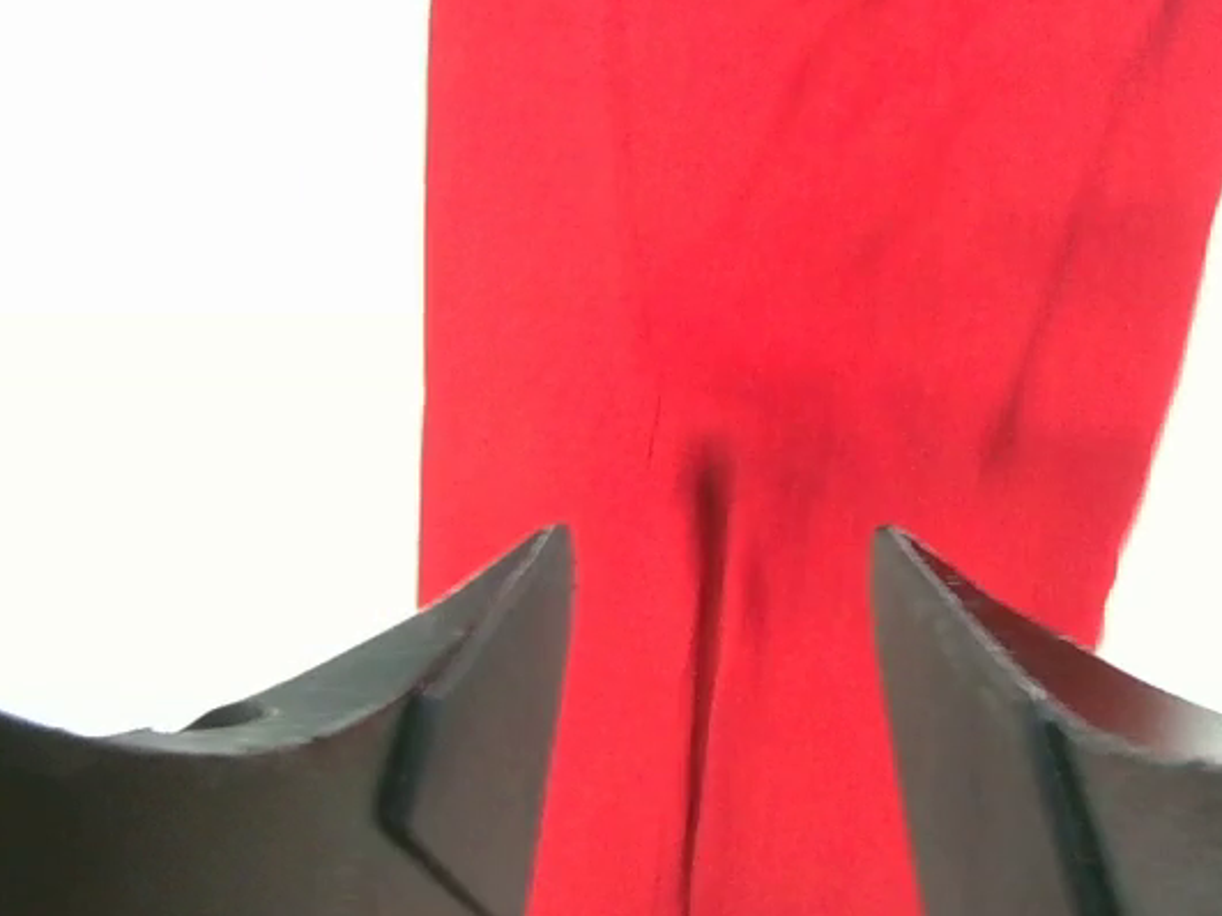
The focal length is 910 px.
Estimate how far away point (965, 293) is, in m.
0.263
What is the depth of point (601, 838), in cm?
32.3
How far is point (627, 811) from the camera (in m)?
0.322
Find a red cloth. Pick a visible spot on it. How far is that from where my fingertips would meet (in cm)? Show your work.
Where the fingertips would meet: at (718, 547), depth ≈ 14.9 cm
Red cloth: at (829, 171), depth ≈ 26.3 cm
Ahead = object depth − fingertip depth = 26.3 − 14.9 = 11.4 cm
Right of the fingertips ≈ 3.1 cm
Down from the fingertips ≈ -9.5 cm
Straight-line distance = √(ahead² + right² + down²) = √(11.4² + 3.1² + (-9.5)²) = 15.2 cm
